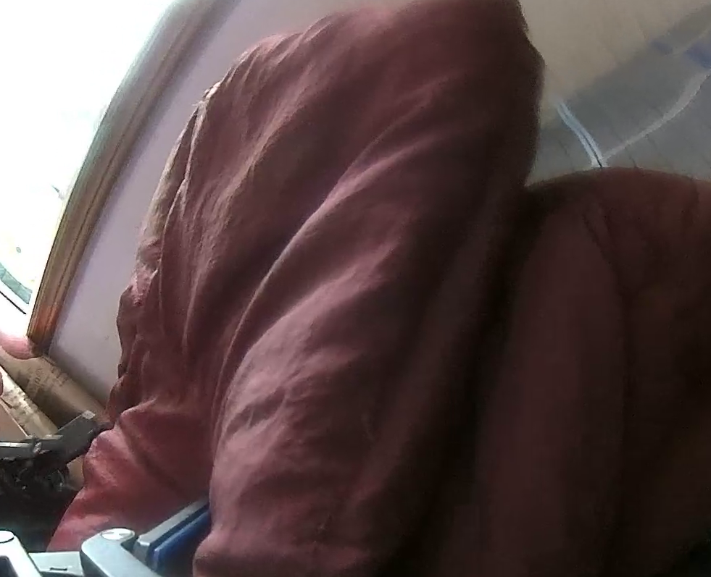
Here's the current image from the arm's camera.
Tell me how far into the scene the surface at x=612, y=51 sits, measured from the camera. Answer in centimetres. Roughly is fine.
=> 47
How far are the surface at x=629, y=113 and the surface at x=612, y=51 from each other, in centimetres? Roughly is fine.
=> 7
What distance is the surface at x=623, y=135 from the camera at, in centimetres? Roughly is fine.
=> 45
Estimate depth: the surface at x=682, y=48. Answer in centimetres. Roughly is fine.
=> 44
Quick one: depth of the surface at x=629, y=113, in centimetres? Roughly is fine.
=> 47
